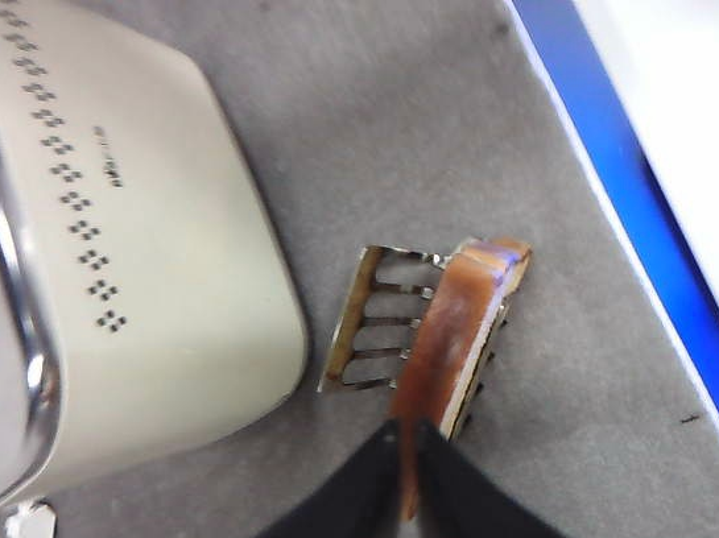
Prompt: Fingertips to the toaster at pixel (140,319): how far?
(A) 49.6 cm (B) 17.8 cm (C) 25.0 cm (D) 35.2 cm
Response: (B) 17.8 cm

